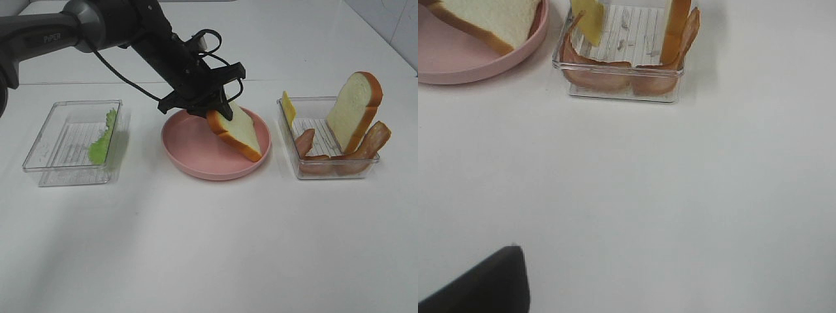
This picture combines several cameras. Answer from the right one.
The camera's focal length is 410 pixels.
Relative to the gripper, where exactly is the upright bread at (679, 6): left/right, above/below, ahead/behind (centimetres)? Right by 1.0 centimetres; up by 6.8 centimetres; forward by 34.4 centimetres
Give me the fingertip distance to the cheese at (587, 13). I need it in centimetres. Approximately 43.3 centimetres
